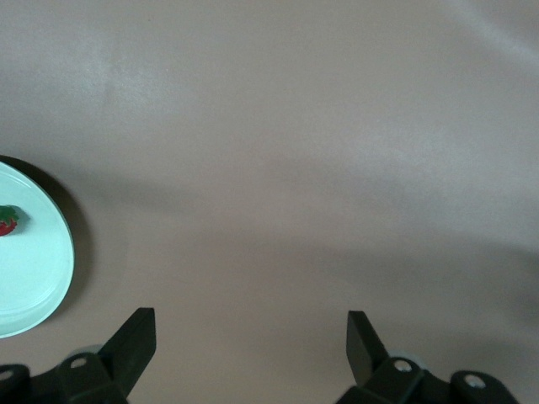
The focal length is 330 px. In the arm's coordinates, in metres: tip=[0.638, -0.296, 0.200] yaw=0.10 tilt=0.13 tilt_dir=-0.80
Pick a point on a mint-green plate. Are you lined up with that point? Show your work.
Mint-green plate: pixel (36, 252)
Where the gripper would land: (247, 227)
Offset right in the picture ≈ -0.226 m
Offset up in the picture ≈ -0.018 m
Picture right, in the arm's axes = (cos(yaw), sin(yaw)) = (cos(0.10), sin(0.10)) = (0.995, 0.100)
Picture up, in the arm's axes = (-sin(yaw), cos(yaw)) = (-0.100, 0.995)
Move = offset right · picture right + offset up · picture up = -0.226 · (0.995, 0.100) + (-0.018) · (-0.100, 0.995) = (-0.223, -0.041) m
New position = tip + move = (0.638, -0.296) + (-0.223, -0.041) = (0.415, -0.337) m
Length of the move = √((-0.223)² + (-0.041)²) = 0.227 m
Lined up (within 0.02 m)? 0.227 ≥ 0.02, so no
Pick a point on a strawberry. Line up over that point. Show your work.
Strawberry: pixel (8, 216)
Where the gripper would land: (247, 227)
Offset right in the picture ≈ -0.239 m
Offset up in the picture ≈ 0.025 m
Picture right, in the arm's axes = (cos(yaw), sin(yaw)) = (cos(0.10), sin(0.10)) = (0.995, 0.100)
Picture up, in the arm's axes = (-sin(yaw), cos(yaw)) = (-0.100, 0.995)
Move = offset right · picture right + offset up · picture up = -0.239 · (0.995, 0.100) + 0.025 · (-0.100, 0.995) = (-0.240, 0.001) m
New position = tip + move = (0.638, -0.296) + (-0.240, 0.001) = (0.398, -0.295) m
Length of the move = √((-0.240)² + 0.001²) = 0.240 m
Lined up to begin with (within 0.02 m)? 0.240 ≥ 0.02, so no
